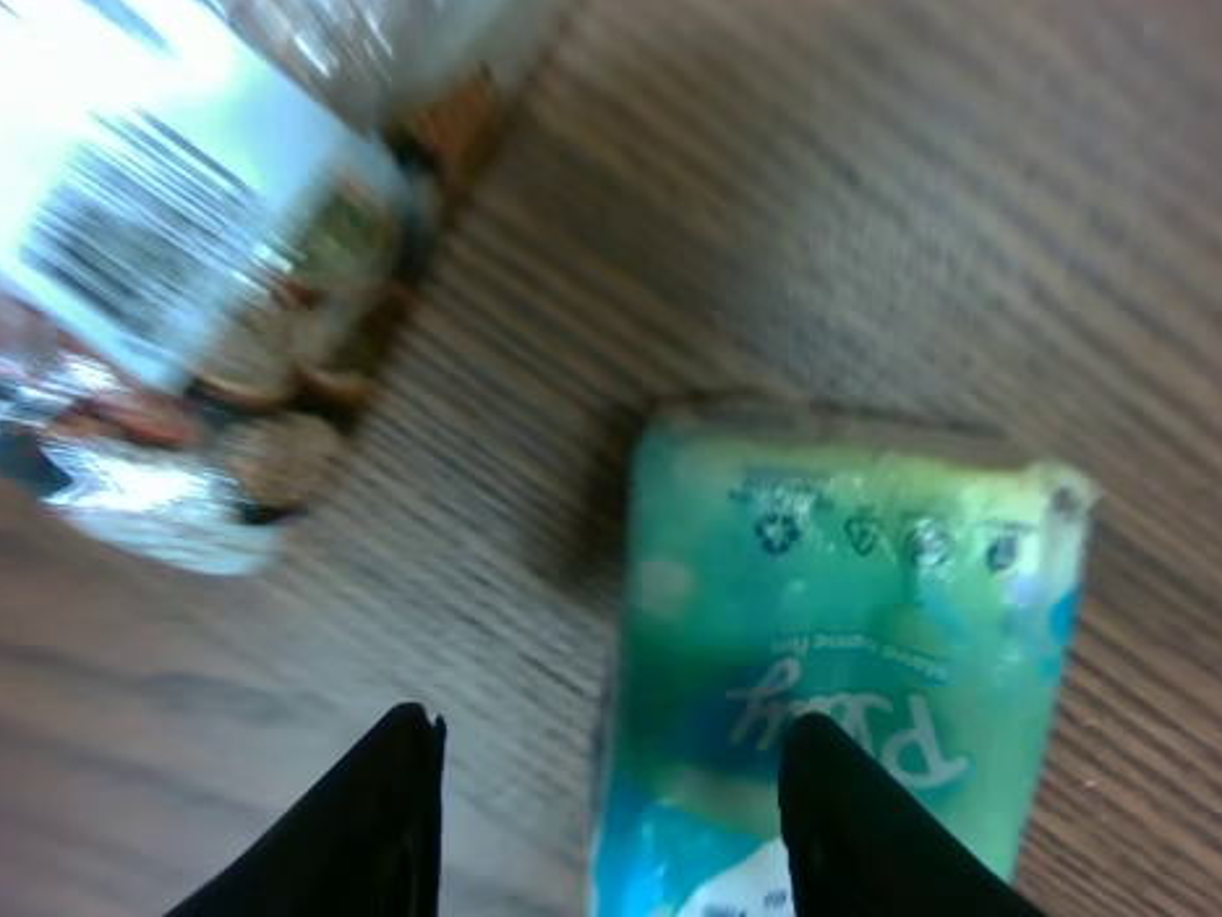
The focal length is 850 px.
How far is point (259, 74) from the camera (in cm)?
7.9
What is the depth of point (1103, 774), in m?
0.126
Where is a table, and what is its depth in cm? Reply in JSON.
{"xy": [1061, 189], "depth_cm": 11.0}
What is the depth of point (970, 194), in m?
0.111
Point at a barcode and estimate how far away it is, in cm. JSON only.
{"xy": [137, 210], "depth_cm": 8.4}
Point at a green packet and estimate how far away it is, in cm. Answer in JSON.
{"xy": [855, 578], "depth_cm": 9.7}
